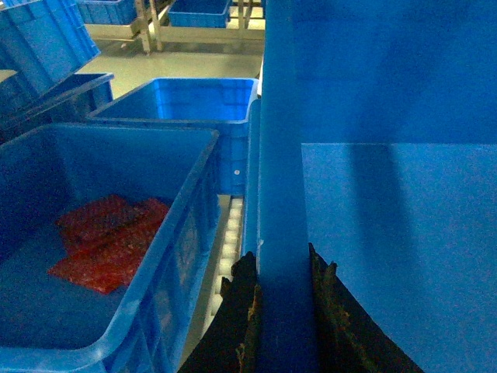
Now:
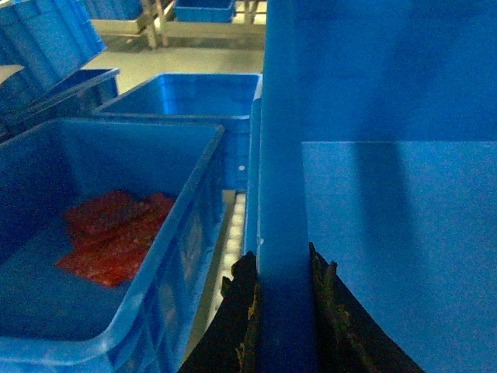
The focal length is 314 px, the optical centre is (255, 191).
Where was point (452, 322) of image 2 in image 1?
[449, 325]
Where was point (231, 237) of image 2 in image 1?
[226, 242]
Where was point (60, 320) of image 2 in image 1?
[53, 328]
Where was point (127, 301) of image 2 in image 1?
[123, 308]
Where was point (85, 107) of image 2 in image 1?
[78, 112]
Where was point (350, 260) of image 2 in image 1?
[347, 264]
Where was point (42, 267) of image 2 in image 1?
[34, 274]
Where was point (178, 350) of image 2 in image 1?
[174, 356]
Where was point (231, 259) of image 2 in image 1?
[226, 263]
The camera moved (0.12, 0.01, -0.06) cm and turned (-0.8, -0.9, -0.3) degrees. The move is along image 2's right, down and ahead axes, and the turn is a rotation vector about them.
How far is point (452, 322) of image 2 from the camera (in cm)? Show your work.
Same point in image 1: (449, 325)
Lens distortion: small
With the camera's turn undone = (449, 325) rotated by (0.8, 0.9, 0.3) degrees = (454, 322)
Shift in x = 454 − 452 = 2 px, too small to triangulate
Depth ≈ 22.1 cm
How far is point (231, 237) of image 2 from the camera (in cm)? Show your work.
Same point in image 1: (226, 242)
Lens distortion: small
With the camera's turn undone = (226, 242) rotated by (0.8, 0.9, 0.3) degrees = (231, 237)
Shift in x = 231 − 231 = 0 px, too small to triangulate
Depth ≈ 54.5 cm
